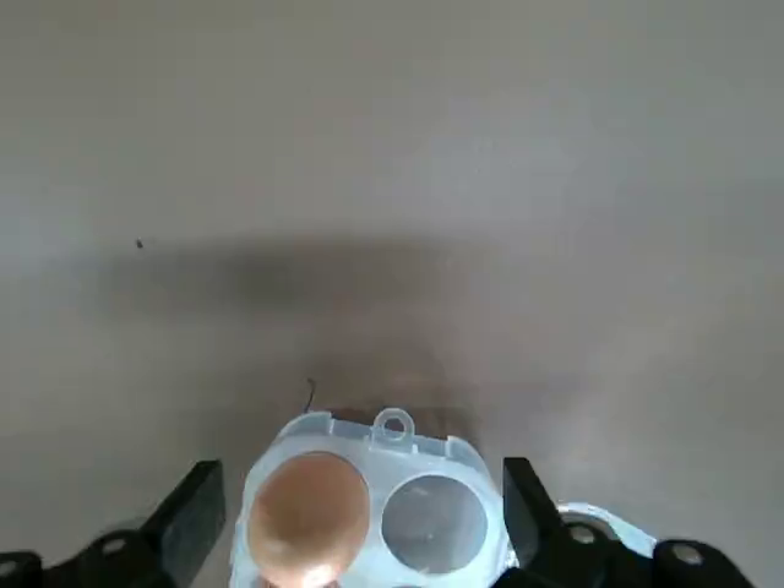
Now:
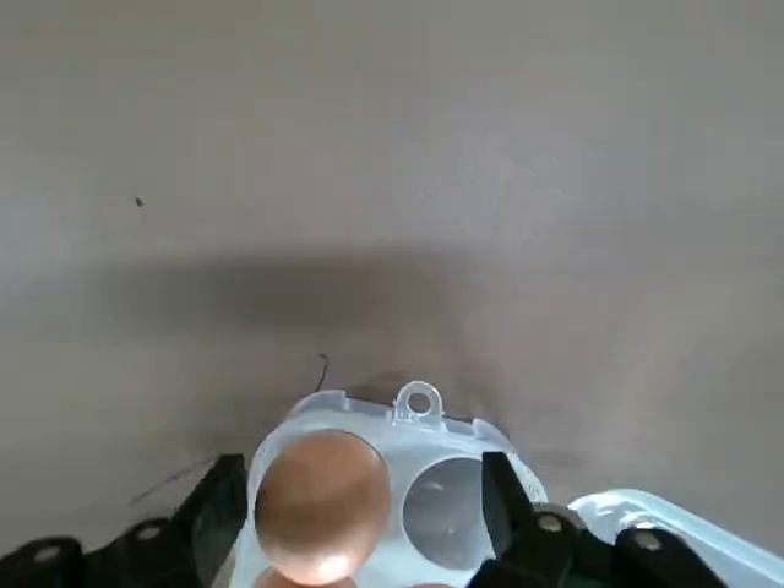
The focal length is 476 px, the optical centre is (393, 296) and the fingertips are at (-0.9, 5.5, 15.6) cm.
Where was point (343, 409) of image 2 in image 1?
[327, 433]
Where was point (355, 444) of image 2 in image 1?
[338, 464]
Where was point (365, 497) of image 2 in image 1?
[346, 512]
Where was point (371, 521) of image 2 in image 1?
[351, 533]
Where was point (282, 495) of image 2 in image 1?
[270, 513]
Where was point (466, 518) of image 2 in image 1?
[442, 526]
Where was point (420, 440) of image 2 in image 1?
[396, 460]
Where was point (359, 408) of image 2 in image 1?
[341, 432]
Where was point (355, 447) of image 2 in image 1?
[338, 466]
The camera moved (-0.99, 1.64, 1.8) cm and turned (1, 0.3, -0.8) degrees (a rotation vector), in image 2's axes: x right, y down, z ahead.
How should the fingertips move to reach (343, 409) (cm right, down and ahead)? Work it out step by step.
In image 1: (327, 433)
Lens distortion: small
Corrected for the turn = (327, 433) rotated by (-1, -0.3, 0.8) degrees = (322, 441)
Disparity in y = 441 - 409 = 32 px
Pixels from centre = 441 - 296 = 145 px
Depth = (focal length * move down - pixels from centre * move ahead) / disparity = (476 * 1.64 - 145 * 1.8) / 32 = (780.64 - 261) / 32 = 519.64 / 32 = 16.2 cm
Right of the camera = (x - centre x) * depth / focal length = (343 - 393) * 16.2 / 476 = -1.7 cm
Down from the camera = (y - centre y) * depth / focal length = (409 - 296) * 16.2 / 476 = 3.8 cm
Offset = (right, down, depth) - fingertips = (-1.7, 3.8, 16.2) - (-0.9, 5.5, 15.6) = (-0.8, -1.7, 0.6) cm
Would closing now pinch that exact spot? maybe
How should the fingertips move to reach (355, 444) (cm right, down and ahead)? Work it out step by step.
In image 1: (338, 464)
Lens distortion: small
Corrected for the turn = (338, 464) rotated by (-1, -0.3, 0.8) degrees = (333, 473)
Disparity in y = 473 - 444 = 29 px
Pixels from centre = 473 - 296 = 177 px
Depth = (focal length * move down - pixels from centre * move ahead) / disparity = (476 * 1.64 - 177 * 1.8) / 29 = (780.64 - 318.6) / 29 = 462.04 / 29 = 15.9 cm
Right of the camera = (x - centre x) * depth / focal length = (355 - 393) * 15.9 / 476 = -1.3 cm
Down from the camera = (y - centre y) * depth / focal length = (444 - 296) * 15.9 / 476 = 4.9 cm
Offset = (right, down, depth) - fingertips = (-1.3, 4.9, 15.9) - (-0.9, 5.5, 15.6) = (-0.4, -0.6, 0.3) cm
Would closing now pinch that exact spot? yes
